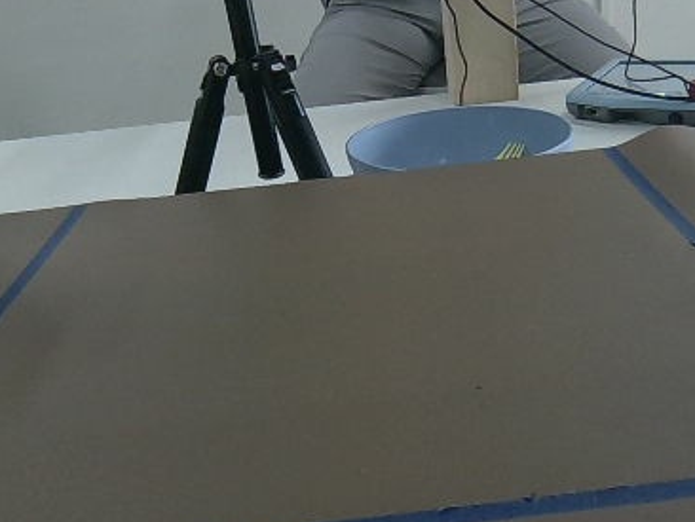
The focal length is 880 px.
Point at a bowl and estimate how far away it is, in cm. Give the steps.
Location: (462, 135)
Edges: (346, 147), (569, 123)
Apparent size = √((569 − 346)² + (147 − 123)²) = 224 px
Real size ≈ 19.6 cm
Depth = focal length × real size / apparent size = 880 × 19.6 / 224 = 77.0 cm
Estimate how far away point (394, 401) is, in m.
0.383
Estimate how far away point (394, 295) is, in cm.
47.8
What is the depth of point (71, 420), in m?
0.394
